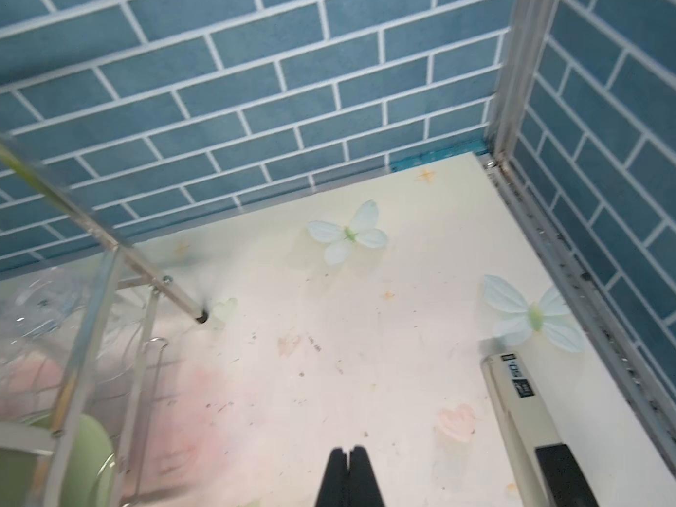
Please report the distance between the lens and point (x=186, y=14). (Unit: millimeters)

357

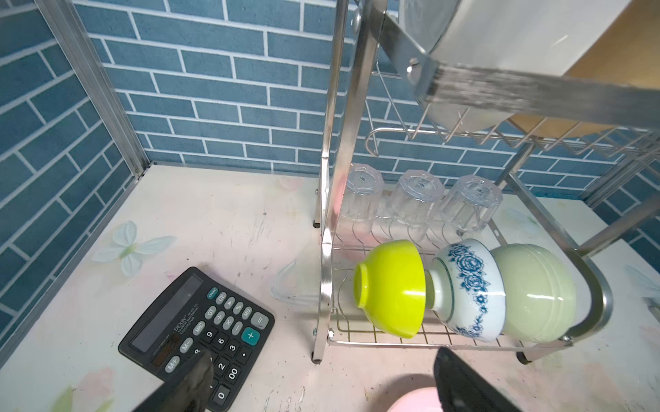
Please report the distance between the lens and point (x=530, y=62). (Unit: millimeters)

102

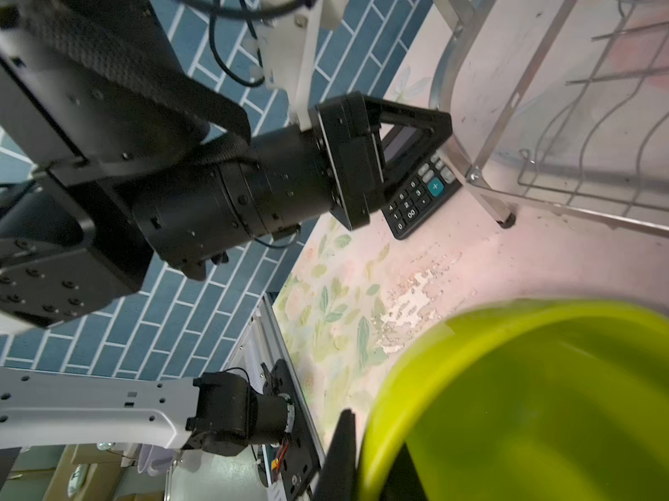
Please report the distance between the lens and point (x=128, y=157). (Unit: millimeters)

127

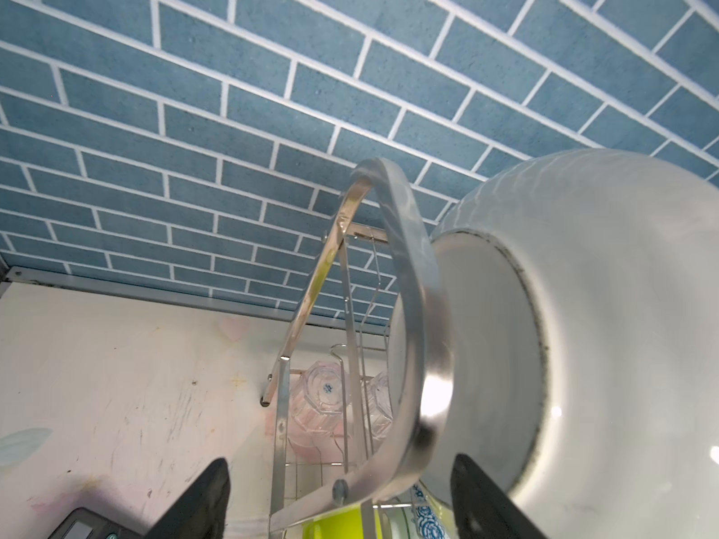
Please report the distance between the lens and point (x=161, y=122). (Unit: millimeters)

331

